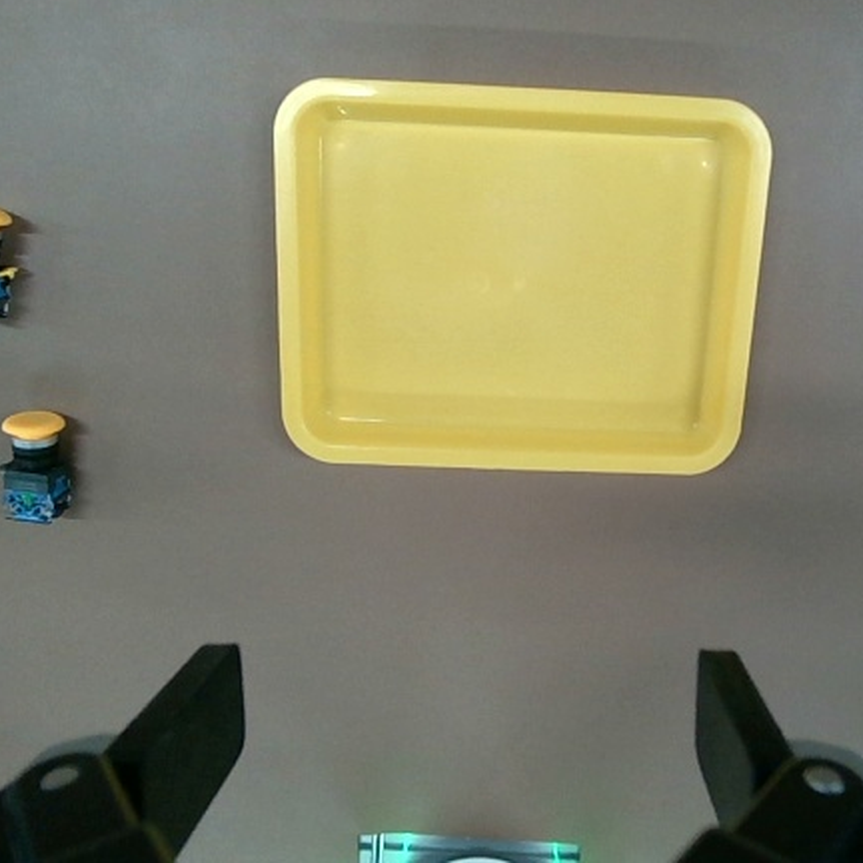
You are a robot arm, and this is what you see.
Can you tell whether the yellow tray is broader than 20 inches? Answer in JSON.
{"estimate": false}
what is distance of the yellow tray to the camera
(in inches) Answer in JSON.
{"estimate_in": 22.1}
